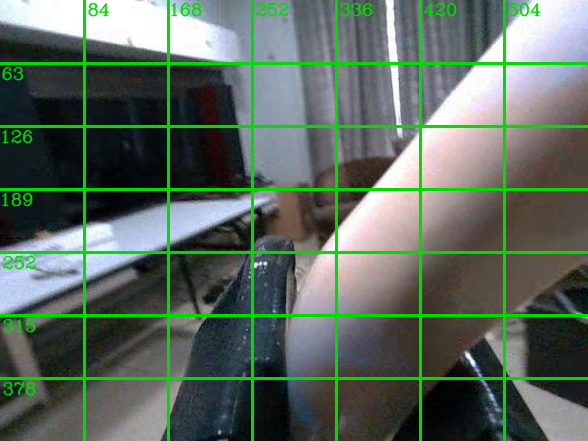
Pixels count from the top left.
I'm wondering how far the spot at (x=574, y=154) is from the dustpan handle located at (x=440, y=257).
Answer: I'd say 0.9 in.
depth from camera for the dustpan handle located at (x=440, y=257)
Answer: I'd say 2.3 in.
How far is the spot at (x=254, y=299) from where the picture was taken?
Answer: The spot at (x=254, y=299) sits about 2.6 in away.
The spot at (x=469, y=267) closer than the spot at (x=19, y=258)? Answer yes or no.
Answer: Yes.
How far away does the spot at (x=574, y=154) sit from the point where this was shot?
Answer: I'd estimate 1.9 in.
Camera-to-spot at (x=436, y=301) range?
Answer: I'd say 2.3 in.
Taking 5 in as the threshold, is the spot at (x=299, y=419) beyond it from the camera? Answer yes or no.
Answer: No.
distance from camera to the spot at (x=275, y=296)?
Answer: 2.6 in.
